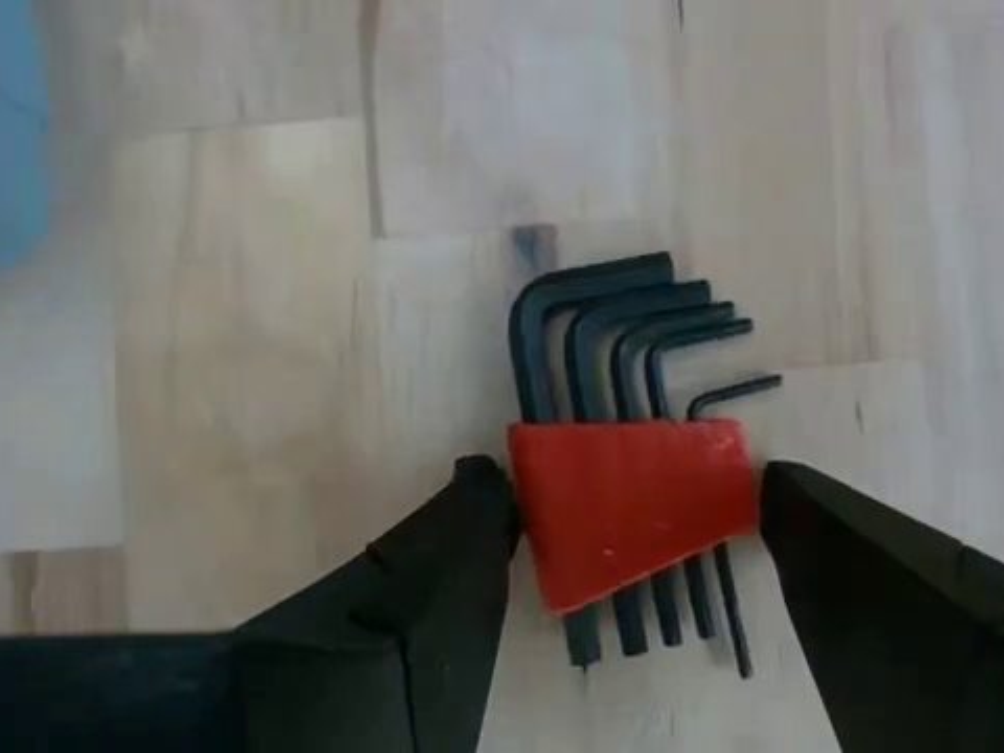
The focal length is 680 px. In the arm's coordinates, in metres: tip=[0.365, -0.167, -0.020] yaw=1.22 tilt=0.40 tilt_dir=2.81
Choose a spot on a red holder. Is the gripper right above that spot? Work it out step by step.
Red holder: pixel (634, 513)
Spot straight below the gripper: (649, 494)
Offset right in the picture ≈ -0.003 m
Offset up in the picture ≈ 0.000 m
Picture right, in the arm's axes = (cos(yaw), sin(yaw)) = (cos(1.22), sin(1.22)) = (0.344, 0.939)
Picture up, in the arm's axes = (-sin(yaw), cos(yaw)) = (-0.939, 0.344)
Move = offset right × picture right + offset up × picture up = -0.003 × (0.344, 0.939) + 0.000 × (-0.939, 0.344) = (-0.001, -0.003) m
New position = tip + move = (0.365, -0.167) + (-0.001, -0.003) = (0.364, -0.170) m
Distance to move = √((-0.001)² + (-0.003)²) = 0.003 m
Lined up (within 0.02 m)? 0.003 < 0.02, so yes
